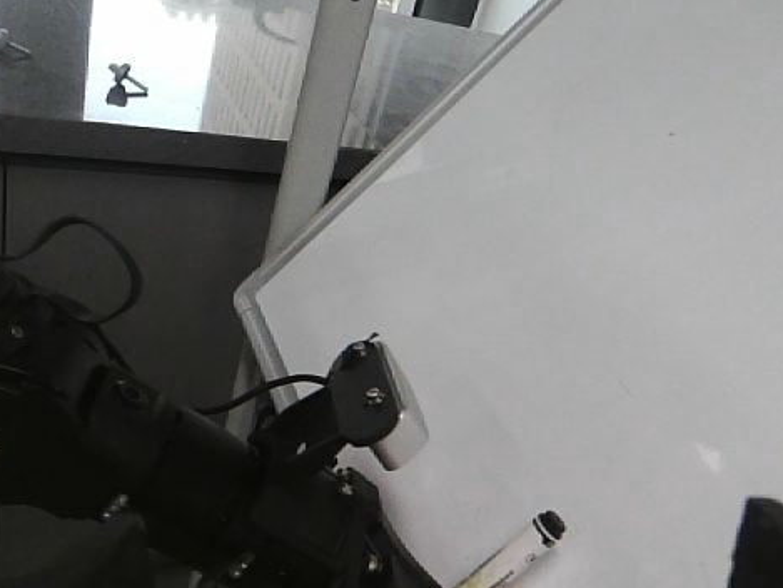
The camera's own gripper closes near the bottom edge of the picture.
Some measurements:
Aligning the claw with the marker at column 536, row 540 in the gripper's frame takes 2 inches right and 7 inches down.
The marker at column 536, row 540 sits 12 inches from the gripper's fingertips.
